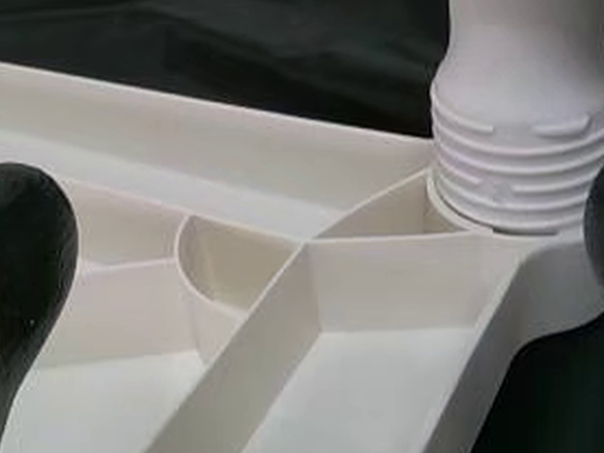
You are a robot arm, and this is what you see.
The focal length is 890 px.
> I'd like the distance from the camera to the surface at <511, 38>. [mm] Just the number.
210
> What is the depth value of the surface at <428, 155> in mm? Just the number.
245
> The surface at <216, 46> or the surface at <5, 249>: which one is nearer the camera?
surface at <5, 249>
